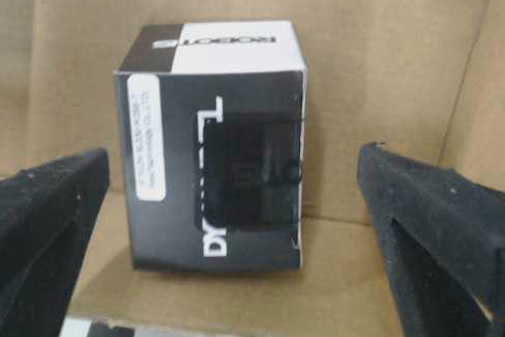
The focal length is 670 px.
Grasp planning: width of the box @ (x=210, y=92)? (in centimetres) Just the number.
4.6
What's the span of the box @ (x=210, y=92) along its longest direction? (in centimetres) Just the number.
7.4
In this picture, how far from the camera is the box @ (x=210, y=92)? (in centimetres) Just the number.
16.4
